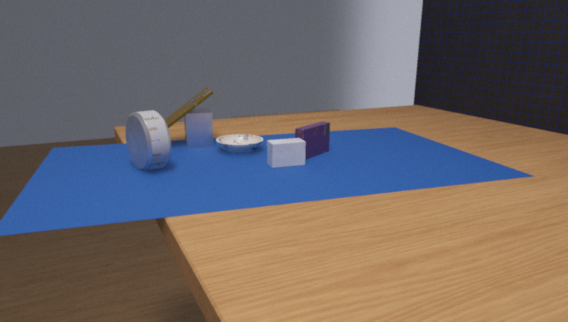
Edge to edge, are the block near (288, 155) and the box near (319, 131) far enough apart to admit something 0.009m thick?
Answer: No.
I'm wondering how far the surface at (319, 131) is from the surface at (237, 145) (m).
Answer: Roughly 0.135m.
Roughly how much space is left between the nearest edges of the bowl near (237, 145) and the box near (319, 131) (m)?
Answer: Roughly 0.065m.
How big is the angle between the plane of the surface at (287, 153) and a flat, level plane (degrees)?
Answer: Roughly 90°.
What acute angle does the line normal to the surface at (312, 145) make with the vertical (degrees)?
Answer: Roughly 90°.
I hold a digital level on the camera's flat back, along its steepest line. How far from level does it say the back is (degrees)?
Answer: Roughly 74°.
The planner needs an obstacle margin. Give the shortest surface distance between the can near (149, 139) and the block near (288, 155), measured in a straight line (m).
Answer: Roughly 0.142m.
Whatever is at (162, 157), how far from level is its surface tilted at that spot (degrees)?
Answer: Roughly 64°.
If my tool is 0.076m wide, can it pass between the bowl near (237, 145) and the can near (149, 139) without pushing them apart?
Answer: Yes.
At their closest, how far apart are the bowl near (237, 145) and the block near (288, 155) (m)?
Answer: Roughly 0.053m.
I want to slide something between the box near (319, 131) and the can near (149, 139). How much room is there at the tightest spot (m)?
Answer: Roughly 0.193m.
